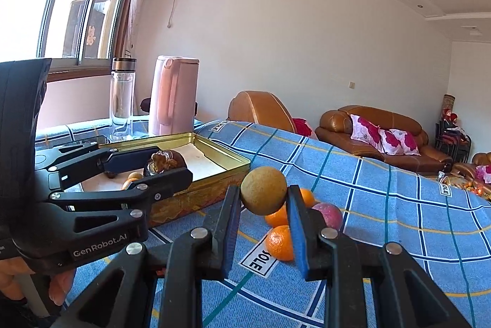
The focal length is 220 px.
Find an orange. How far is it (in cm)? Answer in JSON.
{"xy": [277, 242], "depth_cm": 22.7}
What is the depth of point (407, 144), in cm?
244.3
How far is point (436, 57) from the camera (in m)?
2.925
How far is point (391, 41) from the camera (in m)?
2.723
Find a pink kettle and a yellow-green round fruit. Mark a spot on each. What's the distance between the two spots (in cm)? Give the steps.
Pink kettle: pixel (173, 93), depth ≈ 50.1 cm
Yellow-green round fruit: pixel (263, 188), depth ≈ 11.0 cm
Difference across the image ≈ 25.5 cm
Depth difference = 50.1 - 11.0 = 39.1 cm
Distance = sqrt(difference across the image^2 + depth difference^2) = sqrt(25.5^2 + 39.1^2) = 46.7 cm
